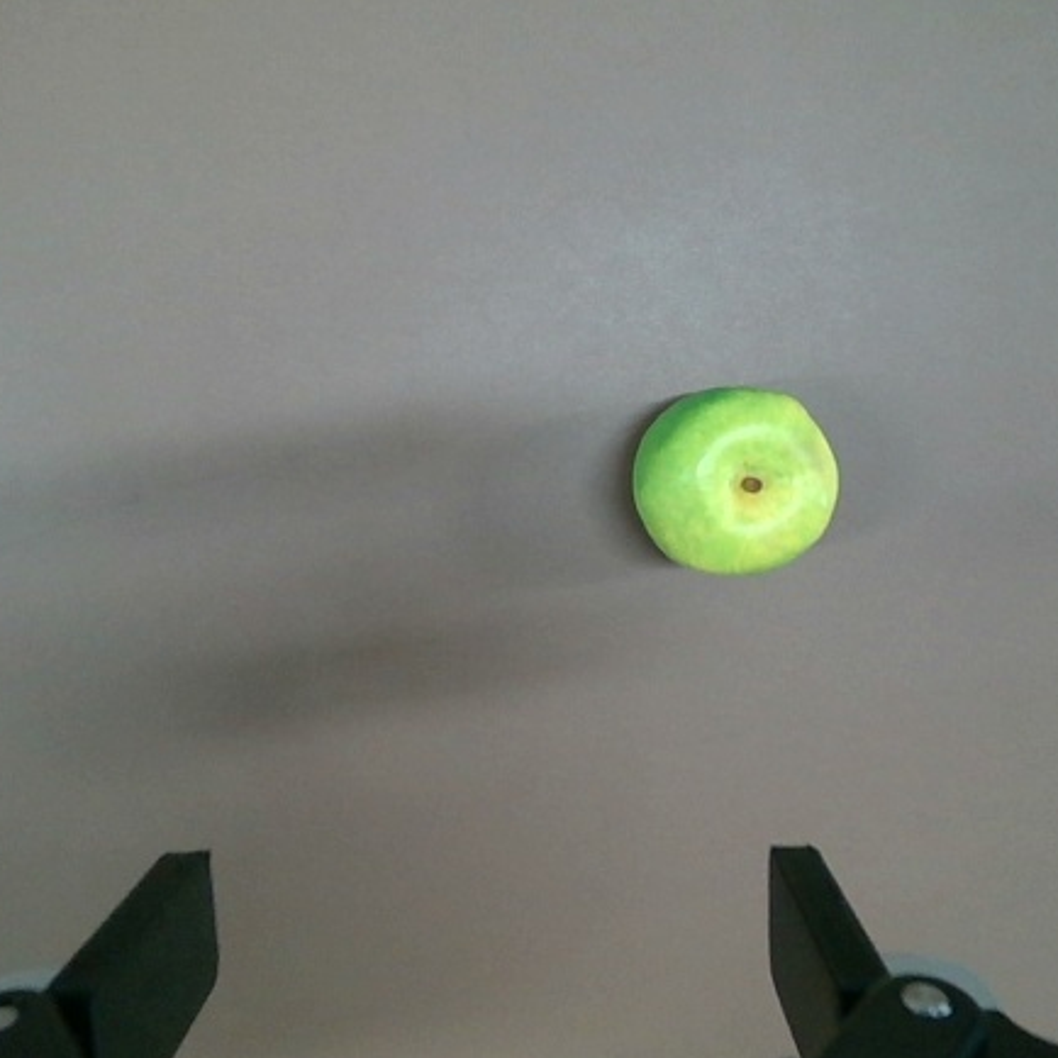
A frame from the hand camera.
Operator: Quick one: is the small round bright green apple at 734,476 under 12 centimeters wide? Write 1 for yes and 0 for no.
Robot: 1
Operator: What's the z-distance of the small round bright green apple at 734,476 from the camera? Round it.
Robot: ~37 centimeters
